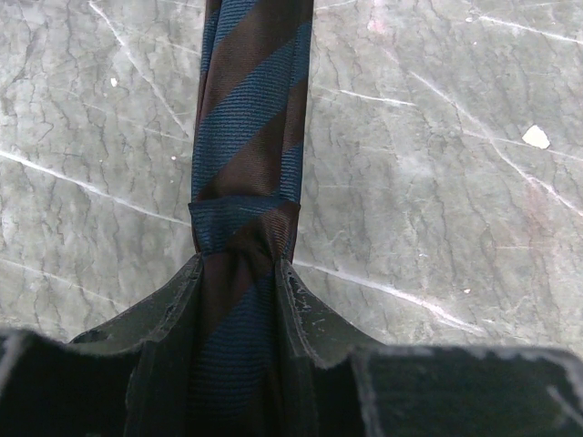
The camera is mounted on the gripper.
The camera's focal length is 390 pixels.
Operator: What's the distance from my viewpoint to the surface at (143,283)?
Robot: 15.5 cm.
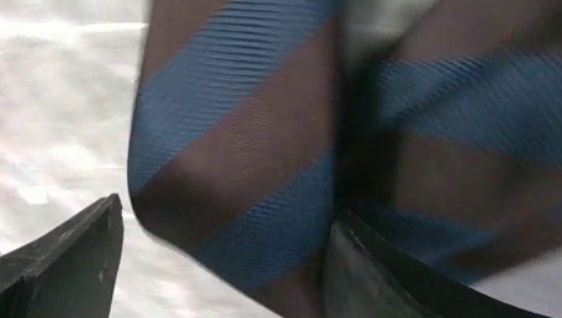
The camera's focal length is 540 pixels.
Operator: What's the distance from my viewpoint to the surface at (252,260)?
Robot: 14.7 cm.
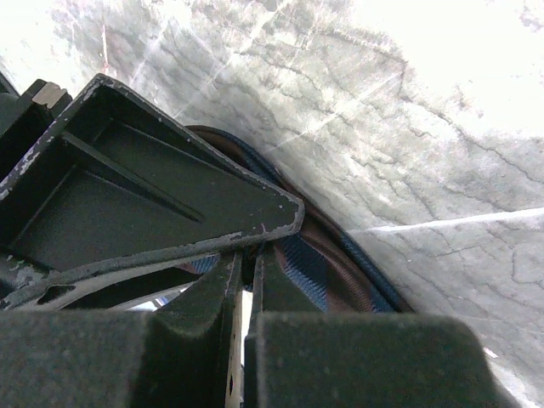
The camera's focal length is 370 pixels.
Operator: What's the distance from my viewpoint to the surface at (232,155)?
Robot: 14.6 cm.
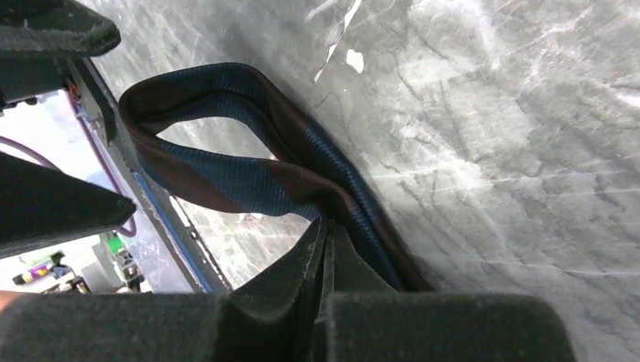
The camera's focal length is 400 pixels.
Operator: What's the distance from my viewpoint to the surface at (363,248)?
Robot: 13.5 cm.
